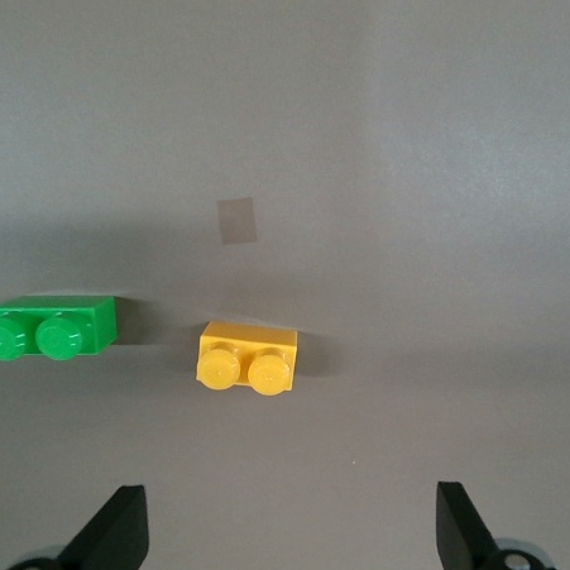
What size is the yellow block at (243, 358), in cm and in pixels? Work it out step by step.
True span ≈ 6.1 cm
Edge pixels: (198, 353), (295, 364)
Span in the image = √((295 − 198)² + (364 − 353)²) = 98 px
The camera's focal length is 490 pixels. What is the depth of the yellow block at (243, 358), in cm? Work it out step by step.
Depth = focal length × true span ÷ span in the image = 490 × 6.1 ÷ 98 = 30.5 cm
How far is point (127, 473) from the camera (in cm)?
36.5
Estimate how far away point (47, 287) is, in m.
0.33
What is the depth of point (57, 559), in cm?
11.4
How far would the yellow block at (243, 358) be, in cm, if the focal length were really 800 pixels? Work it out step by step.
Depth = focal length × true span ÷ span in the image = 800 × 6.1 ÷ 98 = 49.8 cm
